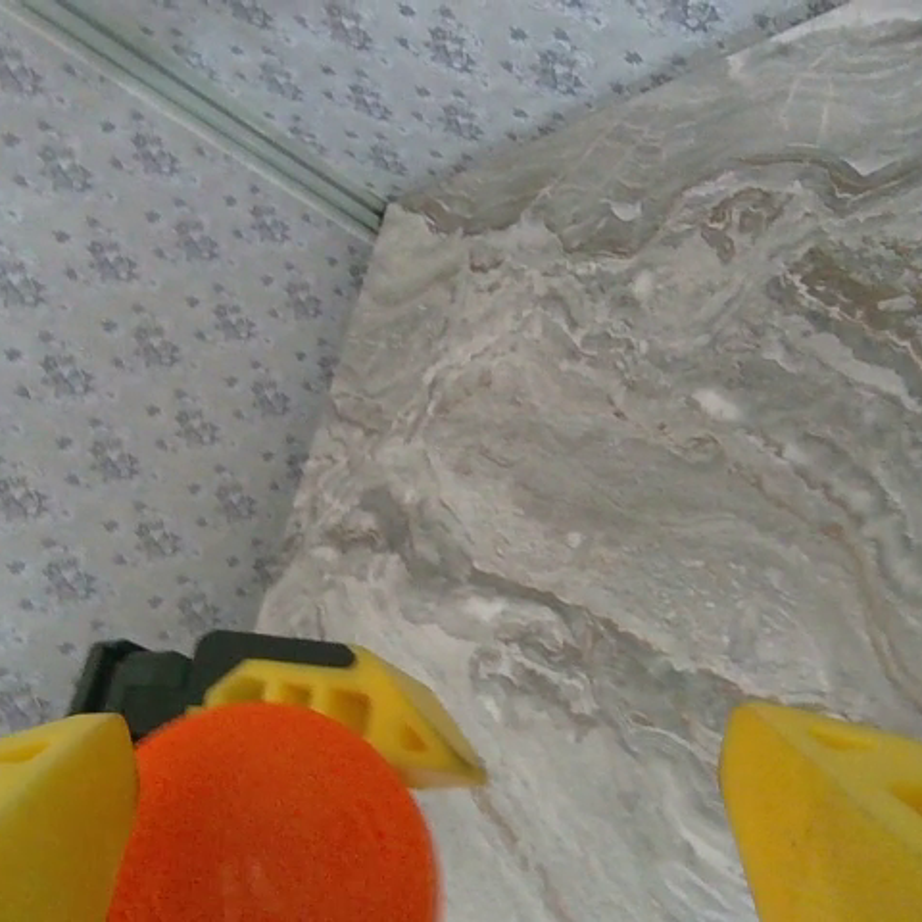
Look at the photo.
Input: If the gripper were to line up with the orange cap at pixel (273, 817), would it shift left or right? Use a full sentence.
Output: Aligning the TCP with the orange cap at pixel (273, 817) requires a shift to the left.
